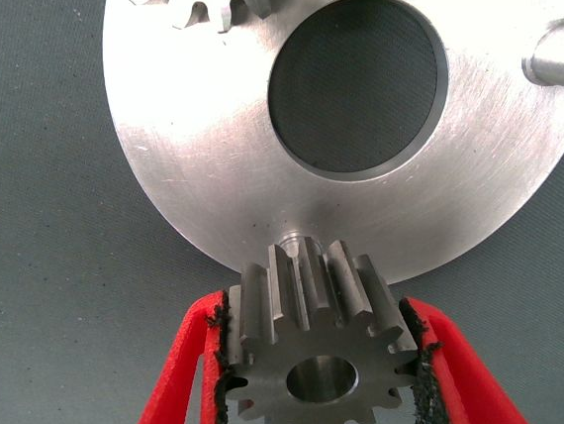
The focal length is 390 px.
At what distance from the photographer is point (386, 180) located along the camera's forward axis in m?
0.12

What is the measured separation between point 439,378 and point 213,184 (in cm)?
8.0

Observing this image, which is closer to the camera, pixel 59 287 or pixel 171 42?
pixel 171 42

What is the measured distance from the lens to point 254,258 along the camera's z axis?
13.3cm

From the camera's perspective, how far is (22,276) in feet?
0.45

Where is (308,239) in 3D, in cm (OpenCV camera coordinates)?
(0.6, 0.6, 9.1)

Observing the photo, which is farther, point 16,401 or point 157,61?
point 16,401

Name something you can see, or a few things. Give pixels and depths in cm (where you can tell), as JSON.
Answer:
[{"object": "flat round silver metal disc", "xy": [203, 163], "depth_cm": 11.6}, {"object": "short silver carrier pin", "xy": [296, 244]}]

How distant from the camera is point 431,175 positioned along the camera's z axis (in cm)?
12.3

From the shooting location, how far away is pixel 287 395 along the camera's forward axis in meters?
0.08

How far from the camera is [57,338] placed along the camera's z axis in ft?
0.50

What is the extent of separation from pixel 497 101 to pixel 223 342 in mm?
102

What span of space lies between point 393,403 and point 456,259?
7.6 centimetres

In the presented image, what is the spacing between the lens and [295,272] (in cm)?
8.5

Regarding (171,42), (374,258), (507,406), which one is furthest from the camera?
(374,258)

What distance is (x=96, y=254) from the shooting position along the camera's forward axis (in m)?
0.14

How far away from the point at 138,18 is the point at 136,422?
0.17 meters

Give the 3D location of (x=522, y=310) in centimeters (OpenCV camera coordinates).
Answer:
(10.2, 4.2, 16.2)
